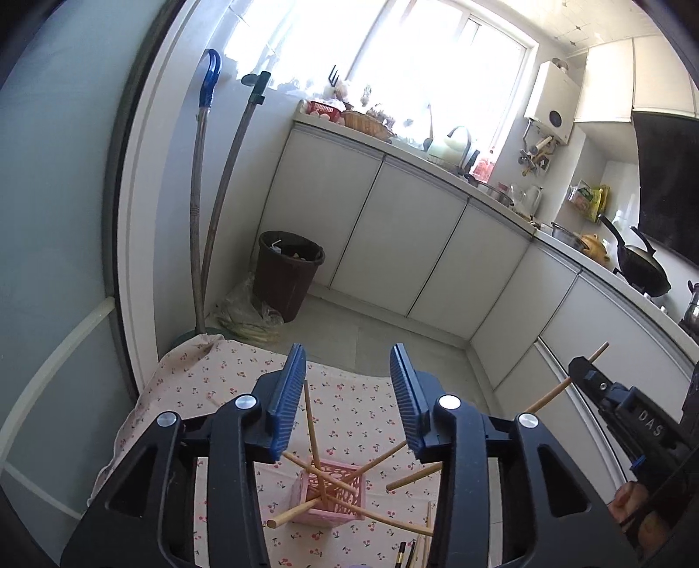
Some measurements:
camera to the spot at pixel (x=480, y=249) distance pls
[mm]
1139 mm
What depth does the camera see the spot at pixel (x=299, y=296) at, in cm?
103.0 cm
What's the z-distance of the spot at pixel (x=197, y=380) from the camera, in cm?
40.6 cm
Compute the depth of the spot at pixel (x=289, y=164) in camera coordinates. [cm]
103.1 cm
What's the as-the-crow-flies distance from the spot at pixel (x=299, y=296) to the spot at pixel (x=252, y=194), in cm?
43.0 cm
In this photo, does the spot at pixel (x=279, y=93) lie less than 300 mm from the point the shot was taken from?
no
